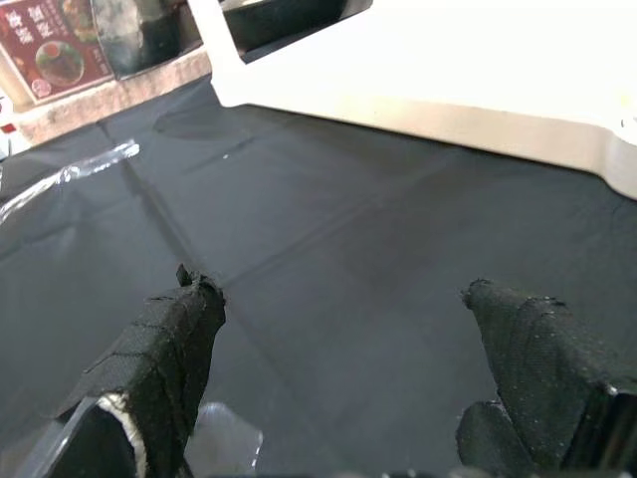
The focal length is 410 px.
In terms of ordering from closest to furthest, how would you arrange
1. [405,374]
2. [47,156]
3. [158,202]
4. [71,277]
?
[405,374] → [71,277] → [158,202] → [47,156]

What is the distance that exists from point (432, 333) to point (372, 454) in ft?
0.206

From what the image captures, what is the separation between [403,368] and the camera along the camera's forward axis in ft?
0.601

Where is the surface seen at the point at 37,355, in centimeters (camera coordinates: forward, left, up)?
(25.0, 17.6, -6.9)

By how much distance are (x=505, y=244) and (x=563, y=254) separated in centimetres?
2.9

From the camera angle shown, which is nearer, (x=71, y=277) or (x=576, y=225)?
(x=576, y=225)

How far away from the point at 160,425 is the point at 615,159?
0.276m

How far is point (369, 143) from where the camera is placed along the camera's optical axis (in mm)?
369

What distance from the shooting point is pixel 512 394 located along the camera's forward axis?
86 mm

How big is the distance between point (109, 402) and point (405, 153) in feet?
1.027

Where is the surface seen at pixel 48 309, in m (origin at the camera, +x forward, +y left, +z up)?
(0.284, 0.192, -0.047)

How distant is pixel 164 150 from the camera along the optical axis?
476 mm

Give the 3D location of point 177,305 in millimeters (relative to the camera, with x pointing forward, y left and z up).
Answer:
(86, 30, -13)

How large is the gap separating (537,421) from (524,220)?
189 mm

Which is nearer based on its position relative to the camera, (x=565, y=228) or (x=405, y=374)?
(x=405, y=374)

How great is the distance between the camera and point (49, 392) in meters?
0.223

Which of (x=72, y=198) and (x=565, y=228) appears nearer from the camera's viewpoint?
(x=565, y=228)

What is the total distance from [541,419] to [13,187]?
0.616m

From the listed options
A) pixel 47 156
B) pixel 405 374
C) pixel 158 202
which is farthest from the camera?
pixel 47 156

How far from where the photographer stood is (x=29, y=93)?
34.65 inches

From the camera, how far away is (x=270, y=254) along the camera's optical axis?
273 mm

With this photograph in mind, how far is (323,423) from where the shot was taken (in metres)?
0.172

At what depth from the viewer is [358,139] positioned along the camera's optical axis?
381 mm
